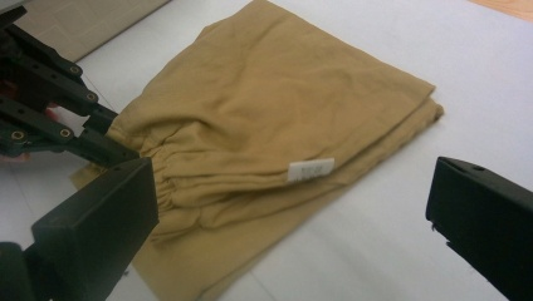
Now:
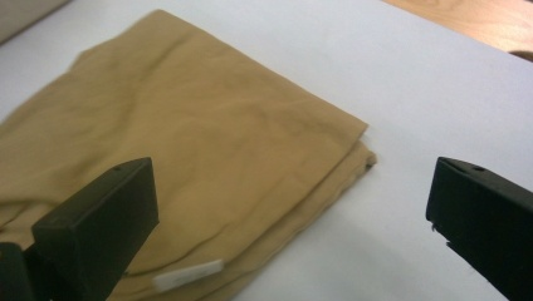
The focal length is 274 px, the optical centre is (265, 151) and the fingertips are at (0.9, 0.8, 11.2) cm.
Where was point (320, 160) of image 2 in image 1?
[397, 109]
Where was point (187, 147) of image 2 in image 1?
[288, 98]
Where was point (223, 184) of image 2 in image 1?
[319, 124]
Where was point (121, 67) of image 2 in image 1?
[236, 37]
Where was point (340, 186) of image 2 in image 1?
[414, 127]
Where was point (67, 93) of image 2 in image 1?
[201, 53]
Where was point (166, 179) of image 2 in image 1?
[275, 118]
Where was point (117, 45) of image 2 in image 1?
[233, 21]
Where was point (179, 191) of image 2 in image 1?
[285, 127]
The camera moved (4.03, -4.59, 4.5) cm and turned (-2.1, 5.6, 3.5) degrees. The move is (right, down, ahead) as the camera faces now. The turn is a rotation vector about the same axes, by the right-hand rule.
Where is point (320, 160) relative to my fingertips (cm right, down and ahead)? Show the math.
Same point in image 1: (397, 109)
Lens distortion: small
Corrected for the turn = (397, 109) rotated by (2.1, -5.6, -3.5) degrees = (363, 94)
Parallax in y = 94 - 160 = -66 px
Pixels from centre = 94 - 151 = -57 px
Depth = (focal length · move down - pixels from centre · move ahead) / parallax = (274 · (-4.59) - (-57) · 4.5) / (-66) = (-1257.66 - (-256.5)) / (-66) = -1001.16 / (-66) = 15.2 cm
Right of the camera = (x - centre x) · depth / focal length = (320 - 265) · 15.2 / 274 = 3.1 cm
Down from the camera = (y - centre y) · depth / focal length = (160 - 151) · 15.2 / 274 = 0.5 cm
From the fingertips = (right, down, depth) - fingertips = (3.1, 0.5, 15.2) - (0.9, 0.8, 11.2) = (2.2, -0.3, 4.0) cm
Between the fingers? no
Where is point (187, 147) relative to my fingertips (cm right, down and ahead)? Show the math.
Same point in image 1: (288, 98)
Lens distortion: small
Corrected for the turn = (288, 98) rotated by (2.1, -5.6, -3.5) degrees = (258, 87)
Parallax in x = 258 - 187 = 71 px
Pixels from centre = 258 - 265 = -7 px
Depth = (focal length · move right - pixels from centre · move ahead) / parallax = (274 · 4.03 - (-7) · 4.5) / 71 = (1104.22 - (-31.5)) / 71 = 1135.72 / 71 = 16.0 cm
Right of the camera = (x - centre x) · depth / focal length = (187 - 265) · 16.0 / 274 = -4.6 cm
Down from the camera = (y - centre y) · depth / focal length = (147 - 151) · 16.0 / 274 = -0.2 cm
From the fingertips = (right, down, depth) - fingertips = (-4.6, -0.2, 16.0) - (0.9, 0.8, 11.2) = (-5.5, -1.0, 4.8) cm
Between the fingers? no
